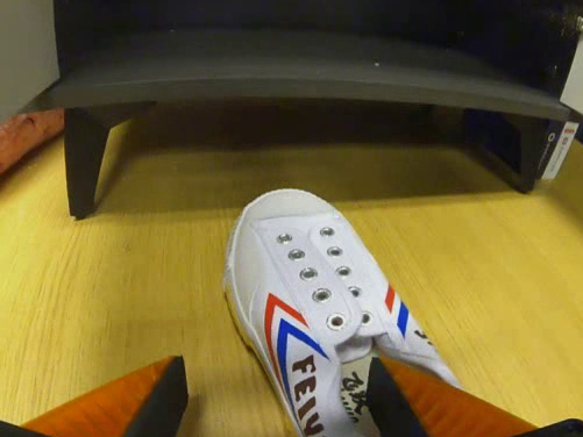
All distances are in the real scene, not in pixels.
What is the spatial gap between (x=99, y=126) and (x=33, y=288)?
145mm

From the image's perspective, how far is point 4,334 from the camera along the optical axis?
0.183 meters

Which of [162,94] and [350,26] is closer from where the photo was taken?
[162,94]

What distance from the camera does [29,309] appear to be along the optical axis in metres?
0.202

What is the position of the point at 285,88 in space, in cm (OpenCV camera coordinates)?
(-0.3, -9.1, 21.7)

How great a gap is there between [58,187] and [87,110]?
0.423 feet

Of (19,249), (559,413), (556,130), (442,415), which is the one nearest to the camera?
(442,415)

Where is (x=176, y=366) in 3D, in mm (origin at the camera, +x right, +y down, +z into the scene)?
(-49, 74, 144)

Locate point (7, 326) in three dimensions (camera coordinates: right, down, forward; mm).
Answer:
(-191, 84, 188)

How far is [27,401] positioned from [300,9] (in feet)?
1.629

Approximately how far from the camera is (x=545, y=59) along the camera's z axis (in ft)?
1.026

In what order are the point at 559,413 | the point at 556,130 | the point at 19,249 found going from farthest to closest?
the point at 556,130 > the point at 19,249 > the point at 559,413

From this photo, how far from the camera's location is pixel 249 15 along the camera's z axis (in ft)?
1.224

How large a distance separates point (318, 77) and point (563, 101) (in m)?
0.284

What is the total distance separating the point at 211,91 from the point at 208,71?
19 millimetres

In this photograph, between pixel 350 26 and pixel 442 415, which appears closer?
pixel 442 415

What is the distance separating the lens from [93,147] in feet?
0.821

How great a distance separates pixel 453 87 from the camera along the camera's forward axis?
0.794ft

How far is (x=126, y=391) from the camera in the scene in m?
0.115

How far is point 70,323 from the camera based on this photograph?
0.201 metres

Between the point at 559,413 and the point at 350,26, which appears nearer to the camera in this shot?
the point at 559,413

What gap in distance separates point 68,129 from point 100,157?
1.71 inches

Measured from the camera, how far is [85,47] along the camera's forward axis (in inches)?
10.00
